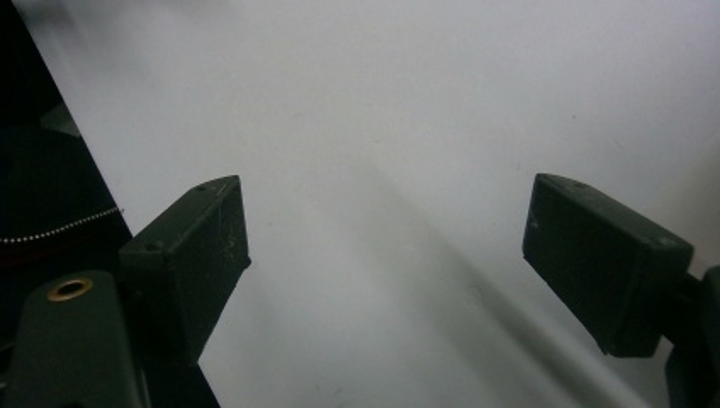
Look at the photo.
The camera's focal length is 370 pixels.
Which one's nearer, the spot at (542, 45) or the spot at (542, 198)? spot at (542, 198)
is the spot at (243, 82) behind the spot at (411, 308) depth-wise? yes
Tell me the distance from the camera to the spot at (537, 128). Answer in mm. 159
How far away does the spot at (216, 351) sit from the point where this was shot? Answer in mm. 149
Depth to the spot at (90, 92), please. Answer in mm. 240
